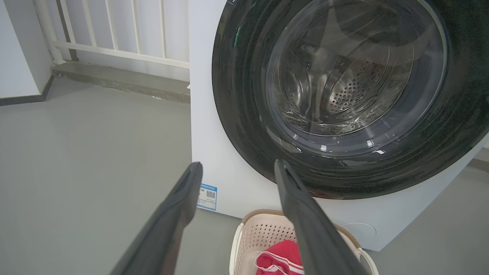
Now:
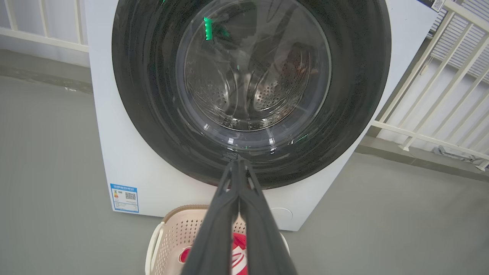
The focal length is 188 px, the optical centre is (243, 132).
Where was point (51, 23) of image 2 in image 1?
[142, 42]
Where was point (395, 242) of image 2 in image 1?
out of view
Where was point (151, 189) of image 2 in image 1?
[229, 188]
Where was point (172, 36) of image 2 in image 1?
[260, 44]
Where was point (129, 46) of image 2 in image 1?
[223, 57]
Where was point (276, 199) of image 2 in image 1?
[357, 212]
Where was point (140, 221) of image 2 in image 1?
[218, 219]
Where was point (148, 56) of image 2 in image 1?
[238, 65]
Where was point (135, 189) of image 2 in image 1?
[215, 189]
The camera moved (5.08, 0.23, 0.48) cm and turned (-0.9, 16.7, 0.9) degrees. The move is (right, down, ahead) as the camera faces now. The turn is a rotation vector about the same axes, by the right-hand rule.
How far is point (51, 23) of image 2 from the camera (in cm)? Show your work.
Same point in image 1: (142, 42)
Lens distortion: too large to triangulate
Depth ≈ 82.0 cm
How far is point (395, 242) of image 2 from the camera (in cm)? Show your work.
Same point in image 1: out of view, so can't triangulate
Depth ≈ 67.1 cm
